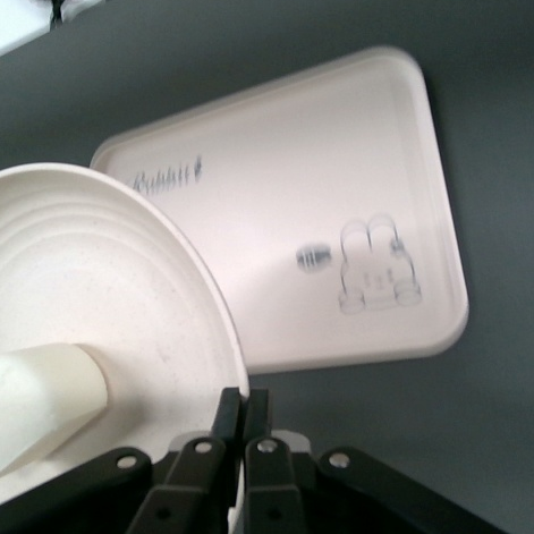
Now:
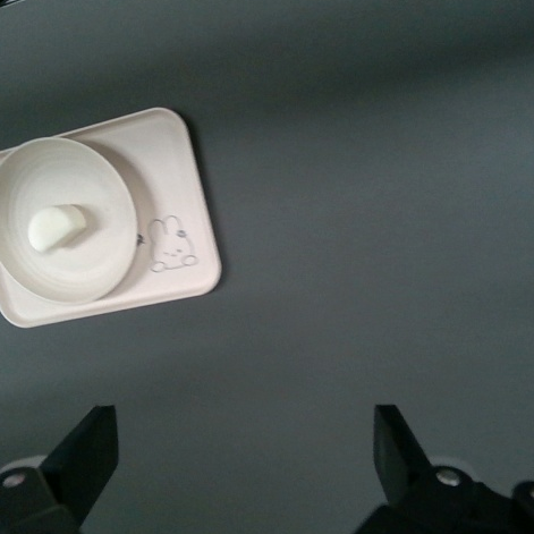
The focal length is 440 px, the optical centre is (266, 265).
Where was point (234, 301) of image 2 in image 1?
[489, 372]
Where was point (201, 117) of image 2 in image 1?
[444, 65]
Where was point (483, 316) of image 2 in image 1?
out of view
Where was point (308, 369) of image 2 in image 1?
out of view
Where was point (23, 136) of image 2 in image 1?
[172, 114]
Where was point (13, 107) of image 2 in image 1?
[165, 78]
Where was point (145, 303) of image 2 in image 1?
[323, 364]
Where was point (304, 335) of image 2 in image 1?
out of view
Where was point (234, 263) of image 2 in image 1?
[492, 303]
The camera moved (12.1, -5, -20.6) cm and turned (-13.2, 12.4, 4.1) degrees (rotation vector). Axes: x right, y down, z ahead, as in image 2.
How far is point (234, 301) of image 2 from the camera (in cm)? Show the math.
Match in image 1: (489, 372)
Lens distortion: small
Without the rotation = (489, 372) rotated by (13.2, -12.4, -4.1) degrees = (378, 253)
Parallax in x = 378 − 234 = 144 px
Pixels from centre = 378 − 266 = 112 px
Depth = (focal length × move right − pixels from centre × move ahead) / parallax = (440 × 12.1 − 112 × (-20.6)) / 144 = (5324 − (-2307.2)) / 144 = 7631.2 / 144 = 53.0 cm
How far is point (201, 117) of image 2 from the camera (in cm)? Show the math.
Match in image 1: (444, 65)
Lens distortion: small
Without the rotation = (444, 65) rotated by (13.2, -12.4, -4.1) degrees = (338, -67)
Parallax in y = -67 − 117 = -184 px
Pixels from centre = -67 − 265 = -332 px
Depth = (focal length × move down − pixels from centre × move ahead) / parallax = (440 × (-5) − (-332) × (-20.6)) / (-184) = (-2200 − 6839.2) / (-184) = -9039.2 / (-184) = 49.1 cm
